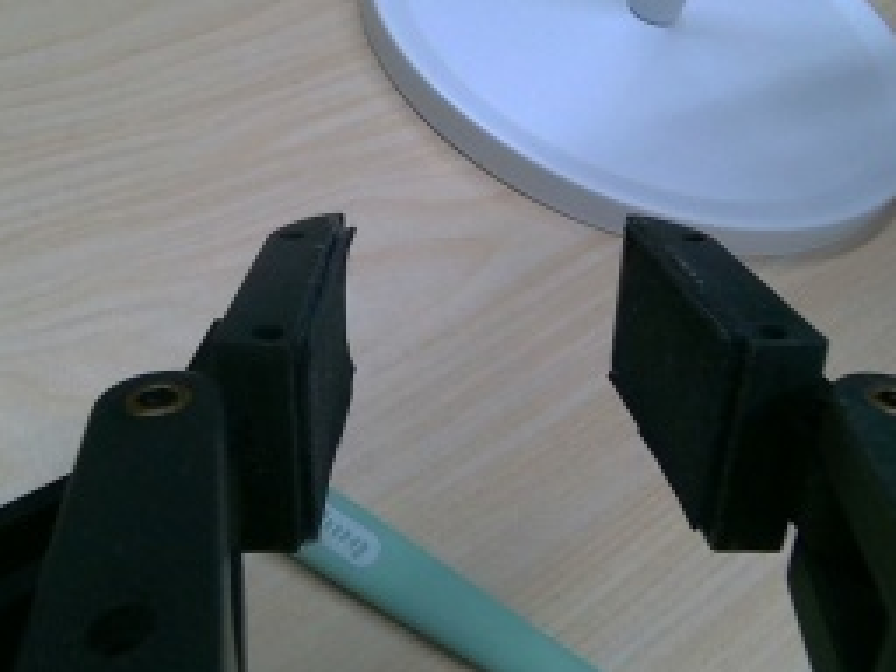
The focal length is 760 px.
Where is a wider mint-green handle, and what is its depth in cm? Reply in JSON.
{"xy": [365, 554], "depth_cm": 14.7}
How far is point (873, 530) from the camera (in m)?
0.063
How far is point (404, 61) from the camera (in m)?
0.232
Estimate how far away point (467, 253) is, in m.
0.206
